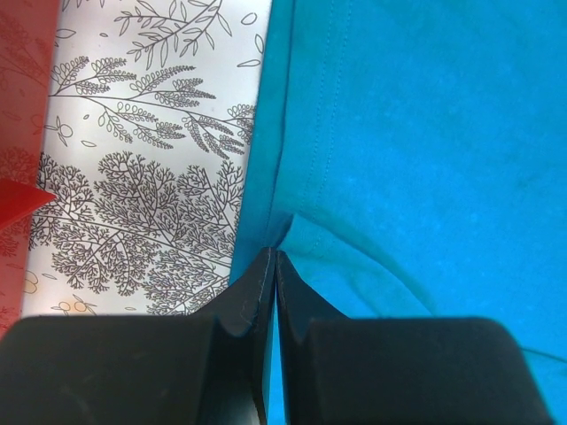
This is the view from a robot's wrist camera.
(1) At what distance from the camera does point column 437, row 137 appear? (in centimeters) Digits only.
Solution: 14.8
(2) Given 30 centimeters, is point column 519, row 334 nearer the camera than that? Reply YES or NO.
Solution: YES.
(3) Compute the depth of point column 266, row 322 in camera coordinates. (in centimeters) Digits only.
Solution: 8.2
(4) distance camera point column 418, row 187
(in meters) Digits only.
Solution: 0.156
